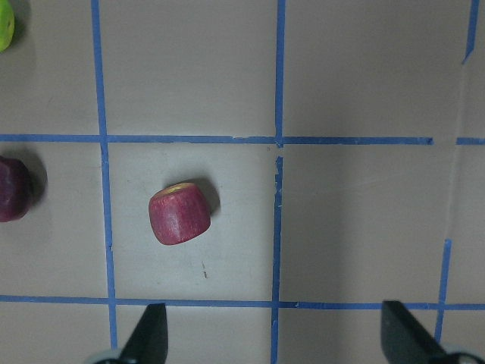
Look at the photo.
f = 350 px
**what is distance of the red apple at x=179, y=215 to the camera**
0.441 m

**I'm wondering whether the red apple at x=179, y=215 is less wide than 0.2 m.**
Yes

